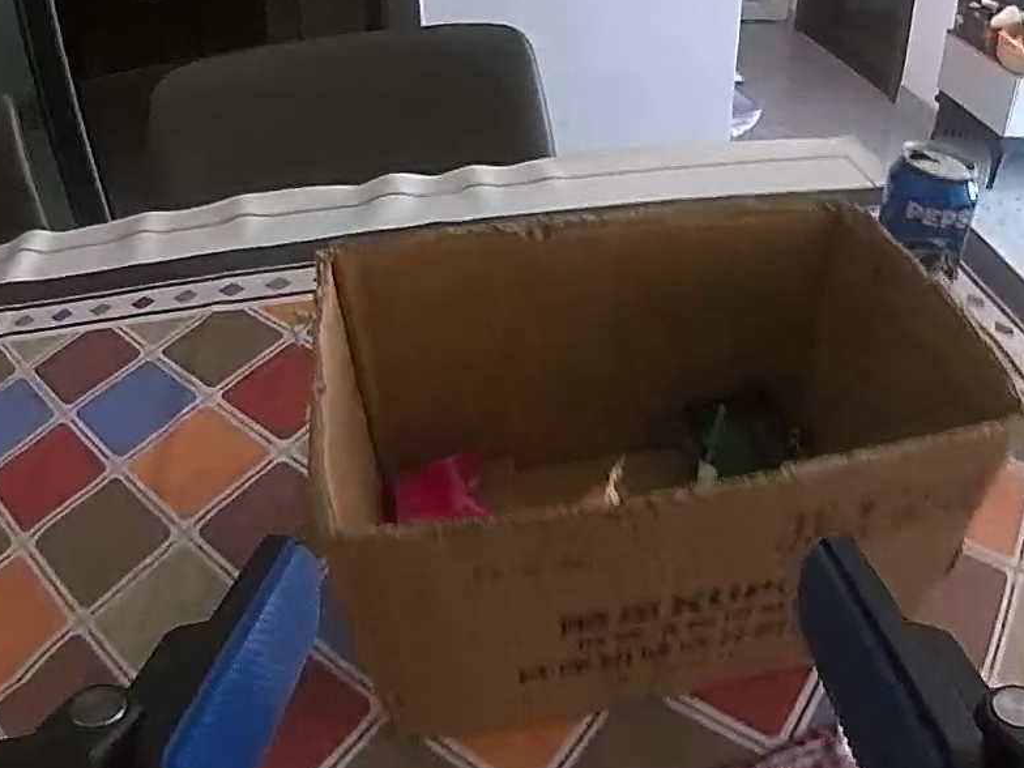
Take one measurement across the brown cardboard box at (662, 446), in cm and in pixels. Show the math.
Physical size ≈ 19.7 cm
Opposite edges: (635, 210), (691, 689)
Size in the image = sqrt((691 - 635)^2 + (689 - 210)^2) = 482 px
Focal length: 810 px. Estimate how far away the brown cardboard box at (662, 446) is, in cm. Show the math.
Distance from the camera = focal length * physical size / size in the image = 810 * 19.7 / 482 = 33.1 cm
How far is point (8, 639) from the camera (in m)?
0.319
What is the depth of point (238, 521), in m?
0.389
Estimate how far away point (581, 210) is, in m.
0.637
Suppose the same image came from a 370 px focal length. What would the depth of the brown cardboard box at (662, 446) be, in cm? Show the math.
Distance from the camera = focal length * physical size / size in the image = 370 * 19.7 / 482 = 15.1 cm
